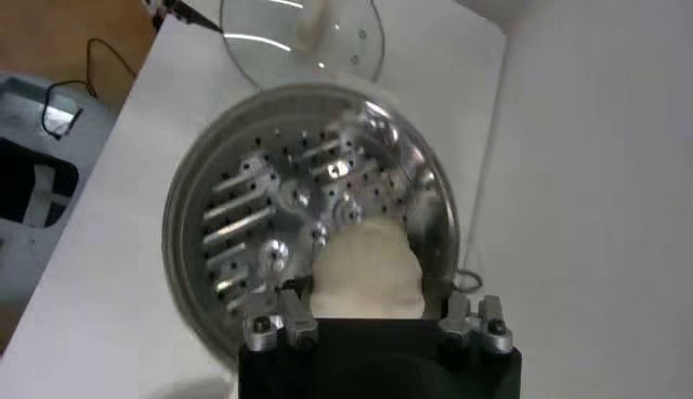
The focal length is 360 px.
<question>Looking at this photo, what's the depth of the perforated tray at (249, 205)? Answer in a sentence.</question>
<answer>The perforated tray at (249, 205) has a depth from the camera of 39.0 cm.</answer>
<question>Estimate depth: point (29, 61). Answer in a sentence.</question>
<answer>Seen from the camera, point (29, 61) lies at a depth of 112.9 cm.</answer>
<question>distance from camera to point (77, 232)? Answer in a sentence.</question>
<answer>In this image, the depth of point (77, 232) is roughly 46.7 cm.</answer>
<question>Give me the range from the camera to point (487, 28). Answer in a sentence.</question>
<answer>Point (487, 28) has a depth from the camera of 72.3 cm.</answer>
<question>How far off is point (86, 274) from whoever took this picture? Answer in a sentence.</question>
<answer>The range from the camera to point (86, 274) is 46.1 cm.</answer>
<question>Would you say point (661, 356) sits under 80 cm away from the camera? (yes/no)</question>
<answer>yes</answer>
